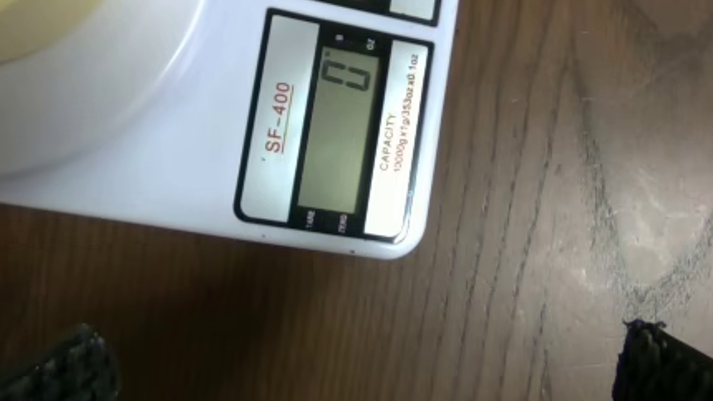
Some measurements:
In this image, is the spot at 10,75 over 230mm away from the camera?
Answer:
No
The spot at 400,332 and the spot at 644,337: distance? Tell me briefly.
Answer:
About 110mm apart.
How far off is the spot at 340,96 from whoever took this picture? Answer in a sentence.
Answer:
The spot at 340,96 sits about 173mm away.
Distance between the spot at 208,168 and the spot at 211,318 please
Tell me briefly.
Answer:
About 55mm.
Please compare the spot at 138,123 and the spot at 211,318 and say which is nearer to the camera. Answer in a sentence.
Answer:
It's the spot at 138,123.
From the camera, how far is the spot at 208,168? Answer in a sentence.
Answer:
I'd say 167mm.
